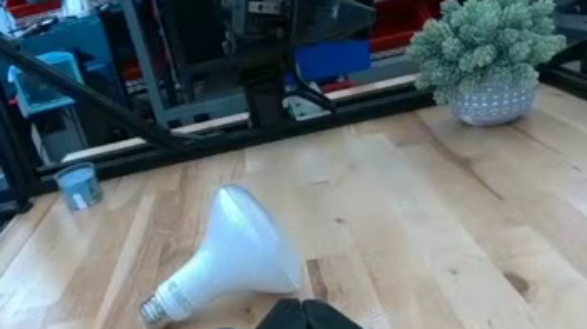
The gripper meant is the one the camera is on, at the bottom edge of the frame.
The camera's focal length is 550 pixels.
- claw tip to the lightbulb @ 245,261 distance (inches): 10.7
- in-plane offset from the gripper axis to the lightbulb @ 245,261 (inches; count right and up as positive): (-0.6, -4.0)
